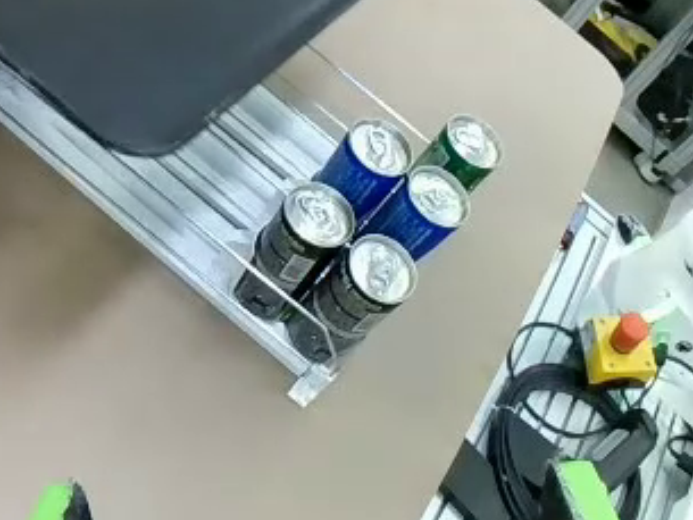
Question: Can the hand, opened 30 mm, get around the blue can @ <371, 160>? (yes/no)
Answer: no

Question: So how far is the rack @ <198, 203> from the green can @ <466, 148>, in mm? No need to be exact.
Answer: 219

